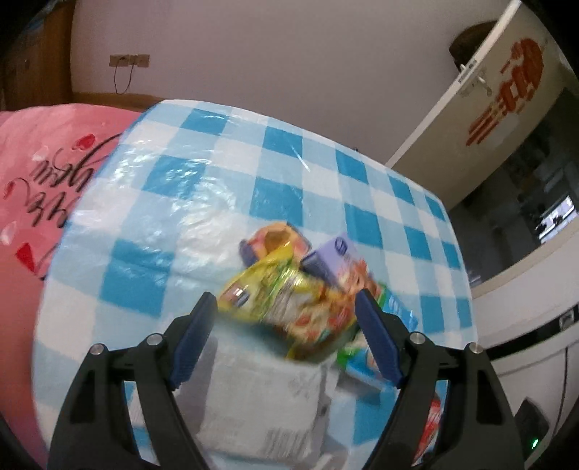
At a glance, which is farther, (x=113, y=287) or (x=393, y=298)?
(x=393, y=298)

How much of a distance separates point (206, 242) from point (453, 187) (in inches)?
66.11

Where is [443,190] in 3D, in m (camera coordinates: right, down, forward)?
(1.111, -0.324, 1.257)

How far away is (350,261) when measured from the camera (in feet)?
0.612

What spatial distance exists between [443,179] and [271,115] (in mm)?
1171

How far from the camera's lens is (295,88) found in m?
1.049

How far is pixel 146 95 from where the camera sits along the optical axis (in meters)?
1.023

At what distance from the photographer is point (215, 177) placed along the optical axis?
21.9cm

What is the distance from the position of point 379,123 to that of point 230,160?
130.2cm

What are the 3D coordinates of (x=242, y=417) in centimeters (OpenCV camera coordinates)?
(-2.8, 11.8, 10.7)

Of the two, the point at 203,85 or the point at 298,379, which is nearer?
the point at 298,379

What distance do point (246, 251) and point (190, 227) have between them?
55mm

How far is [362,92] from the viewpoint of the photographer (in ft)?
3.350

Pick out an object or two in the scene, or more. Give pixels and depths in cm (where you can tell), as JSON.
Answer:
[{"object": "white door", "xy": [481, 109]}, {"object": "pink cushion", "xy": [43, 170]}, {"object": "pale wall", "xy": [271, 47], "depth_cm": 84.0}]

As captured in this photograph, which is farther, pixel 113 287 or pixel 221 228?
pixel 221 228

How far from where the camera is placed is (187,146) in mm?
226

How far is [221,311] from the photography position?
6.28 inches

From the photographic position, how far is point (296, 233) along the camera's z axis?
8.21 inches
